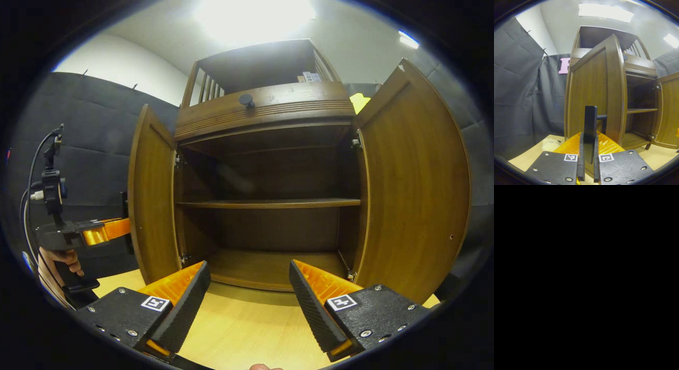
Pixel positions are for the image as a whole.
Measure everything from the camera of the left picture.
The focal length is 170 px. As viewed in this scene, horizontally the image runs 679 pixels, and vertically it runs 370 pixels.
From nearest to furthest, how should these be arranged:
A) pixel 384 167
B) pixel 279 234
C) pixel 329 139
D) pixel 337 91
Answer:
pixel 384 167, pixel 337 91, pixel 329 139, pixel 279 234

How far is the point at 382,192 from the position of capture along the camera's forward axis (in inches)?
9.02

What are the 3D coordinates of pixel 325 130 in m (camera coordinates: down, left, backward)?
(-0.177, -0.220, -0.405)

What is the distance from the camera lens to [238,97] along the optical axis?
0.448m

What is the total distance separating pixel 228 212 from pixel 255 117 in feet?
1.822

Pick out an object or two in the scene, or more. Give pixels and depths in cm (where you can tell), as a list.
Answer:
- light wooden desk [238, 328]
- shoe cabinet [269, 206]: 40.7 cm

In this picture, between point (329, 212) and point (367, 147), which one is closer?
point (367, 147)

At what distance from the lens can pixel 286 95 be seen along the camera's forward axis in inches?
15.57

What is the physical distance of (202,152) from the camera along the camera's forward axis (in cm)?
66.1

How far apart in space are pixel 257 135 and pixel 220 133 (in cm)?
10.7

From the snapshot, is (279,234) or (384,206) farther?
(279,234)

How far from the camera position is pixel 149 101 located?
120.6 centimetres

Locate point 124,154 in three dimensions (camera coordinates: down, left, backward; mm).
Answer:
(-280, 977, -1037)

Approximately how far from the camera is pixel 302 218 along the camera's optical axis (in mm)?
693

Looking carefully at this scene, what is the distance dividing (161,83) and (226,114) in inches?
69.16

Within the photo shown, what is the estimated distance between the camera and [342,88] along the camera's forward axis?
1.117 feet

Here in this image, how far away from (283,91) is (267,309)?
731 mm

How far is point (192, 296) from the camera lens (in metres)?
0.087
